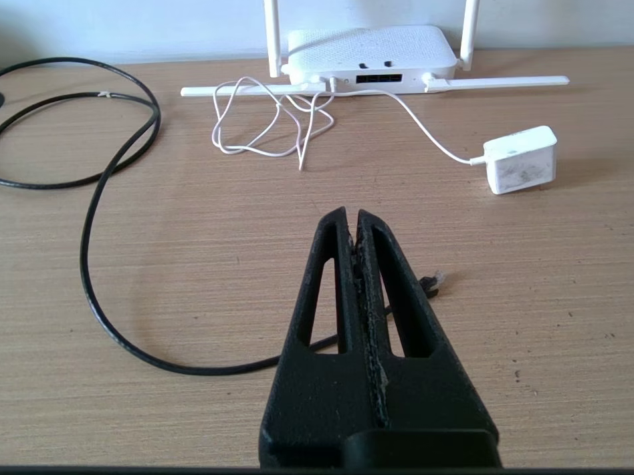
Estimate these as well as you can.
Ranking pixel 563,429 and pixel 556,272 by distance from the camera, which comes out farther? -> pixel 556,272
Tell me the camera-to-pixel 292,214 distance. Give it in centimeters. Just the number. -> 38.8
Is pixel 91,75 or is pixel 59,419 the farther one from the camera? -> pixel 91,75
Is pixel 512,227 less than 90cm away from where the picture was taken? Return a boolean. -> true
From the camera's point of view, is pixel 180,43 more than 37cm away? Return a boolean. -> true
